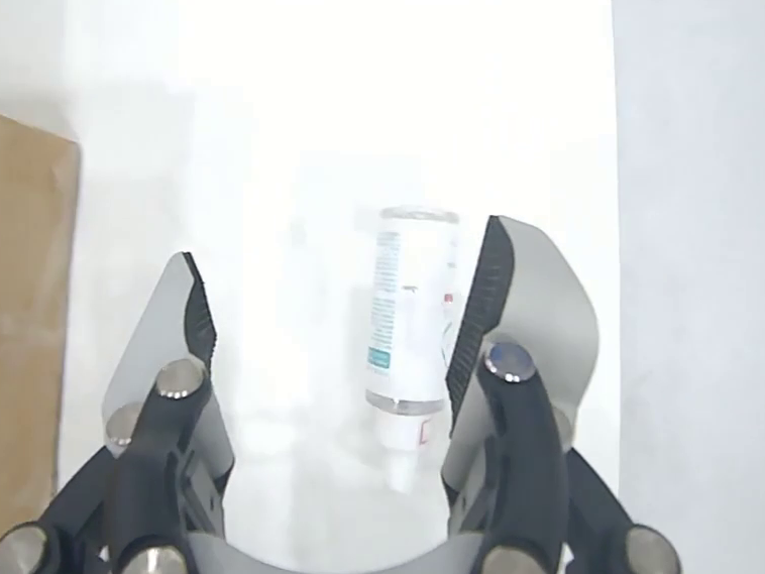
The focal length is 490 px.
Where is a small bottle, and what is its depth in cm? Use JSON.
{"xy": [408, 324], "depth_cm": 21.9}
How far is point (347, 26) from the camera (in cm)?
26.7
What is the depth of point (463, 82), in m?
0.26
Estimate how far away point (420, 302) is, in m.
0.22
